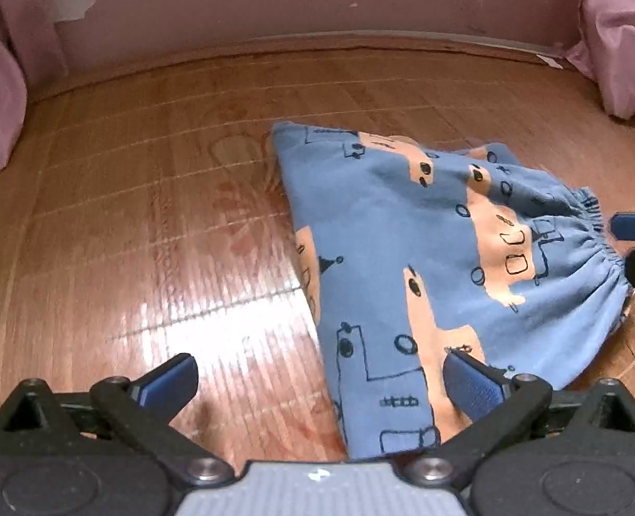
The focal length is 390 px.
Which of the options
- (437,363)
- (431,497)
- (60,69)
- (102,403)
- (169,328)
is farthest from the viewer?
(60,69)

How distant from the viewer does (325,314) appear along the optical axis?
0.172 meters

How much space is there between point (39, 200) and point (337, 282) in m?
0.240

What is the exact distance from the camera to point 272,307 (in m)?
0.198

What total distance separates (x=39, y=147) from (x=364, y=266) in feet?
1.062

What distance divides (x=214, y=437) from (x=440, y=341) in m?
0.108

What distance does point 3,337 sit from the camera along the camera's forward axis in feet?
0.551

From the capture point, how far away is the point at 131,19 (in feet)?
1.282

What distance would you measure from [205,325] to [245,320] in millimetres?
21

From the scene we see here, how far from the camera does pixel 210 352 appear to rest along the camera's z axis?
0.179m

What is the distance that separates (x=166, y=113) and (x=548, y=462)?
0.365 metres

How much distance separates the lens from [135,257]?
213 millimetres

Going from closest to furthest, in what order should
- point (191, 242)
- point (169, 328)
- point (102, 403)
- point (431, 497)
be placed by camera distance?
point (431, 497)
point (102, 403)
point (169, 328)
point (191, 242)

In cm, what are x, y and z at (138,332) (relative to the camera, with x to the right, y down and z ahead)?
(-9.2, 3.8, 18.2)

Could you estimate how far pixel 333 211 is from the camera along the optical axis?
0.199 meters

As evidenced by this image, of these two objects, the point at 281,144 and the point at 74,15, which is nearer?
the point at 281,144

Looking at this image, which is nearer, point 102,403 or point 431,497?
point 431,497

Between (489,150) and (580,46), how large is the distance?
63.7cm

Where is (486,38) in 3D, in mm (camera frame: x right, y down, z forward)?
(305, -400, 571)

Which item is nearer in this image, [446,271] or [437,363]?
[437,363]

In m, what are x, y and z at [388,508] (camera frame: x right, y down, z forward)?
(0.011, 0.038, 0.049)

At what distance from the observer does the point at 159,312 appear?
7.50 inches

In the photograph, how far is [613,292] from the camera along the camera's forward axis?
6.91 inches
